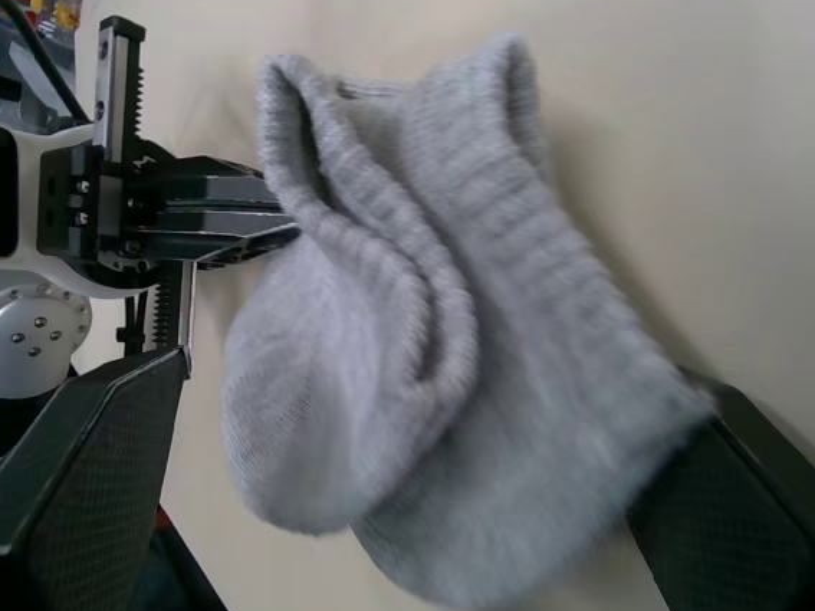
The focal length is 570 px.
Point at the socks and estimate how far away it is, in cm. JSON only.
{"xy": [401, 381], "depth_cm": 7.8}
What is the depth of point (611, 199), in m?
0.089
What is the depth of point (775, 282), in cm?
7.5
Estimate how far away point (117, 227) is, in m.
0.175
